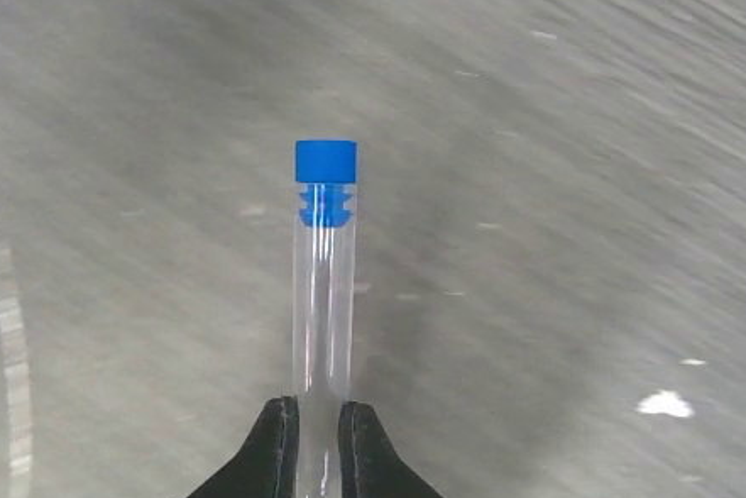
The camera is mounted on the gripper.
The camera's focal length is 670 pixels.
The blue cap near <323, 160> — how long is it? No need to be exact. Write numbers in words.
Twelve millimetres.

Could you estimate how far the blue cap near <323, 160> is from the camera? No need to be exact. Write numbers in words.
One hundred thirty-one millimetres.

